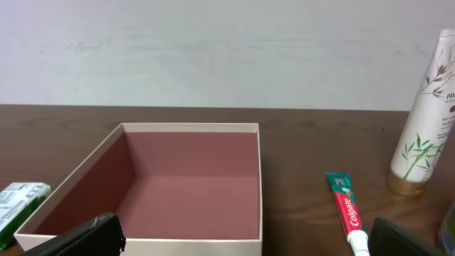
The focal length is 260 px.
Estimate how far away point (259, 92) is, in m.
0.590
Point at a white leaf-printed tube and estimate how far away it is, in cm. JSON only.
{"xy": [449, 71], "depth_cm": 27.0}
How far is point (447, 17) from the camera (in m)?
0.478
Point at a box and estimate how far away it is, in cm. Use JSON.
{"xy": [168, 174], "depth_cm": 39.5}
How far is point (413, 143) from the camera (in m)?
0.318
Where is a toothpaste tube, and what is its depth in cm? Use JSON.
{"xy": [338, 179], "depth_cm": 37.3}
